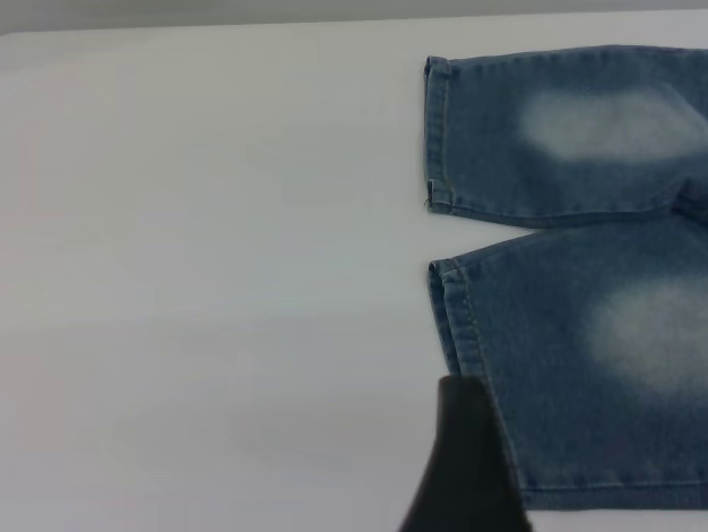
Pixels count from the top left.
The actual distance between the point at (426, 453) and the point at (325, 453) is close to 64 mm.
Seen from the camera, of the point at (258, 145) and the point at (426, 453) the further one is the point at (258, 145).
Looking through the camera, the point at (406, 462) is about 429 mm away.
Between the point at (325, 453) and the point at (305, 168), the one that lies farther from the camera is the point at (305, 168).
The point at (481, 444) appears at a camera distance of 100 mm.
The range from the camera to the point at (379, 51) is 693 mm.
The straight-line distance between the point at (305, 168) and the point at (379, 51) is 176 mm.
